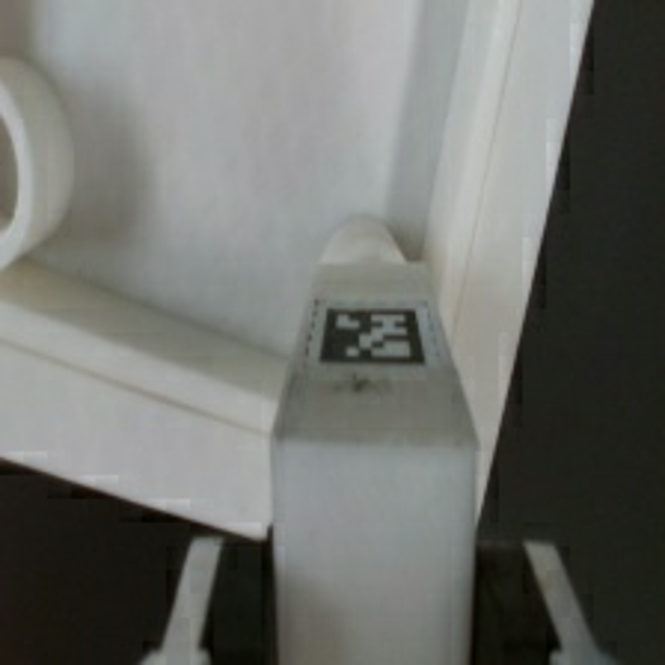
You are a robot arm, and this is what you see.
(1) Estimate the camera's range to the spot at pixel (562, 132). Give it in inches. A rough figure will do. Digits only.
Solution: 5
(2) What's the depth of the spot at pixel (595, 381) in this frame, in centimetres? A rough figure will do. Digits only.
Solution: 18
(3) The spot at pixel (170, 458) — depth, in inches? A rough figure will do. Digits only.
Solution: 6
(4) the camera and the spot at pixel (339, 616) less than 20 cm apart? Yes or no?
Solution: yes
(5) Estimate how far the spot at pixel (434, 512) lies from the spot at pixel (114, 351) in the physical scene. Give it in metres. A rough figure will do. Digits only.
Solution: 0.10
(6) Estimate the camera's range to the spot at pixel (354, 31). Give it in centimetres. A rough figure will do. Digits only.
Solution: 15
